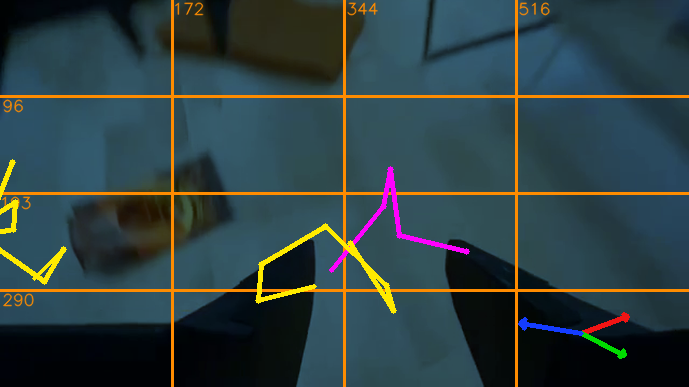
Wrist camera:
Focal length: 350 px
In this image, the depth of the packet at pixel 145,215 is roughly 30.3 centimetres.
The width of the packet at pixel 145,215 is 6.4 centimetres.
